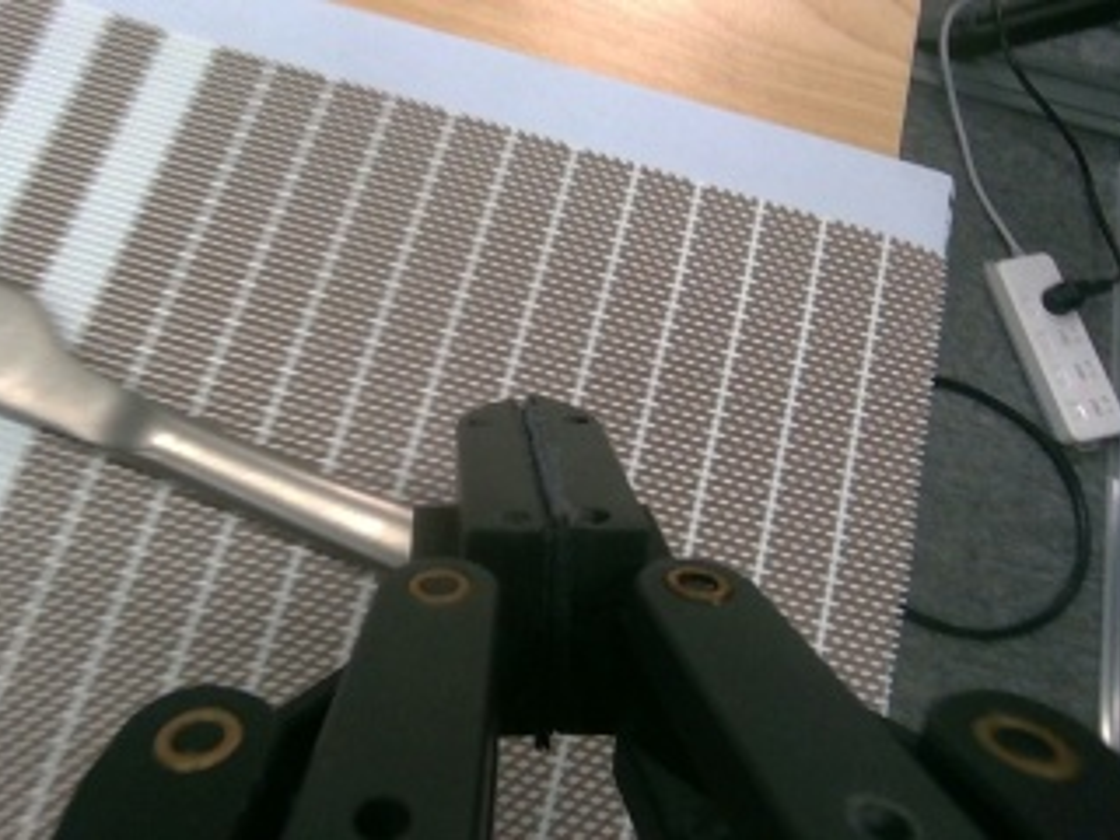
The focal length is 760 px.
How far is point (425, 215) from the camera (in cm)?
14.6
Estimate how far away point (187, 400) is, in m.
0.133
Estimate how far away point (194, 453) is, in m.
0.128
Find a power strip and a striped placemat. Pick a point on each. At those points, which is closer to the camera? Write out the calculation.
Power strip: at (1076, 400), depth ~ 81.6 cm
Striped placemat: at (341, 264), depth ~ 14.3 cm
Compare the depths: 14.3 < 81.6
Answer: striped placemat
